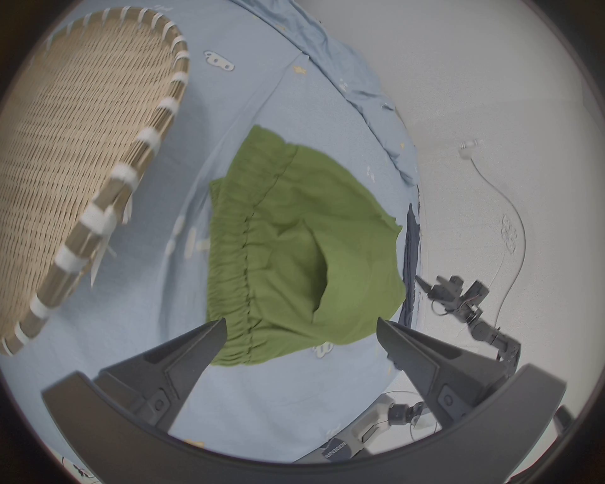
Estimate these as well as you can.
Using depth, how far is the surface at (364, 141) from the surface at (346, 129)? Reply in plain English. -> The Euclidean distance from the surface at (364, 141) to the surface at (346, 129) measures 0.100 meters.
I'd like the distance from the camera to the surface at (364, 141). Reply in plain English. -> From the lens, the surface at (364, 141) is about 0.410 meters away.
What distance is the surface at (402, 249) from the camera at? Reply in plain English. -> From the viewpoint of this photo, the surface at (402, 249) is 0.564 meters away.
Estimate the distance that separates the surface at (386, 186) and the surface at (259, 264). Reply in plain English. -> From the surface at (386, 186) to the surface at (259, 264) it is 0.520 meters.
Tell me how far into the scene the surface at (375, 141) sits, measured from the camera. Reply in plain English. -> Seen from the camera, the surface at (375, 141) lies at a depth of 0.484 meters.
Any idea how far the surface at (375, 141) is from the surface at (402, 249)? Reply in plain English. -> A string stretched from the surface at (375, 141) to the surface at (402, 249) would measure 0.408 meters.
Estimate the camera's range to the surface at (386, 186). Reply in plain English. -> The camera sees the surface at (386, 186) at a depth of 0.491 meters.
